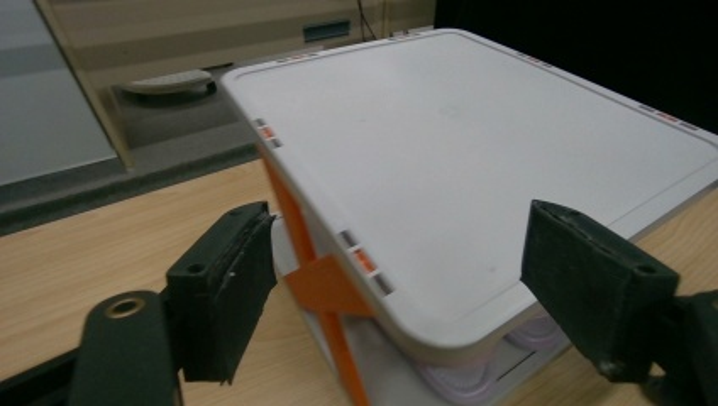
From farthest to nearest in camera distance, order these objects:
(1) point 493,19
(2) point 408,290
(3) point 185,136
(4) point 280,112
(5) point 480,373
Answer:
(3) point 185,136, (1) point 493,19, (5) point 480,373, (4) point 280,112, (2) point 408,290

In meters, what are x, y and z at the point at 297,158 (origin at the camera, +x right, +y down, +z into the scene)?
(-0.034, -0.025, 0.200)

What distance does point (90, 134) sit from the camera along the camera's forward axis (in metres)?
1.287

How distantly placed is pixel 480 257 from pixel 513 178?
0.062m

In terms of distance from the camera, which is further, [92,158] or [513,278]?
[92,158]

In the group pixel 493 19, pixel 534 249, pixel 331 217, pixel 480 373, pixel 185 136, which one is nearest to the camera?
pixel 534 249

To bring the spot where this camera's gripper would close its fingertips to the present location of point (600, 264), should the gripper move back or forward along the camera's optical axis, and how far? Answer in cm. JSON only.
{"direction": "back", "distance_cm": 4.2}

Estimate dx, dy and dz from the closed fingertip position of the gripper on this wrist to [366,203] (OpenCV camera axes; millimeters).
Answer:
(-6, -7, 62)

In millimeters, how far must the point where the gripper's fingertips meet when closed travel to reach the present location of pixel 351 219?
56

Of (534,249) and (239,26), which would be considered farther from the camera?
(239,26)

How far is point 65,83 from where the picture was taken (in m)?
1.166

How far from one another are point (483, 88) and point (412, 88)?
0.174ft

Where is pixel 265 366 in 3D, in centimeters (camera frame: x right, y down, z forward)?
(-7.3, 12.6, 28.4)

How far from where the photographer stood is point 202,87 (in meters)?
1.892

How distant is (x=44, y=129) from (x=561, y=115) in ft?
5.024

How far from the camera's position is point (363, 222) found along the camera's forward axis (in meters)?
0.167

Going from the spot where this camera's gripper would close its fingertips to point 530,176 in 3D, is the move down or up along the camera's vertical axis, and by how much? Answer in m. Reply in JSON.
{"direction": "up", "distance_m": 0.022}

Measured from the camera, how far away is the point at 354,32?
5.125ft

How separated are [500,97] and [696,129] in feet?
0.395

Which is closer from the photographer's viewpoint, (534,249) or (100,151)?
(534,249)

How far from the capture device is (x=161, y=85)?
1.759 meters

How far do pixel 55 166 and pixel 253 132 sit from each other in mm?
1468

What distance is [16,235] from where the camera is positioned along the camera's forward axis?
37.3 cm

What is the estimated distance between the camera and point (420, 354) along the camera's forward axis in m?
0.126

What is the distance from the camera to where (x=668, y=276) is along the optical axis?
63 millimetres

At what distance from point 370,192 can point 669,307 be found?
0.130m

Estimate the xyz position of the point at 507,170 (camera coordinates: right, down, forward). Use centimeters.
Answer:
(8.0, -1.8, 19.8)
